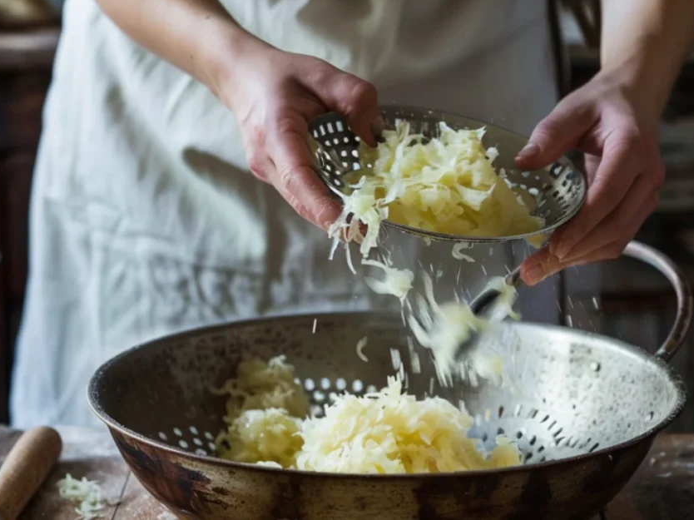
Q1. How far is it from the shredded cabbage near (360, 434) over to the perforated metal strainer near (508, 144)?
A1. Roughly 9 inches

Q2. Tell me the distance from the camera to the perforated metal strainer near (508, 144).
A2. Roughly 41 inches

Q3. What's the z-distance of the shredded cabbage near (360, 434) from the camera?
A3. Roughly 37 inches

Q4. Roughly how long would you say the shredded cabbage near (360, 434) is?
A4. Roughly 7 inches

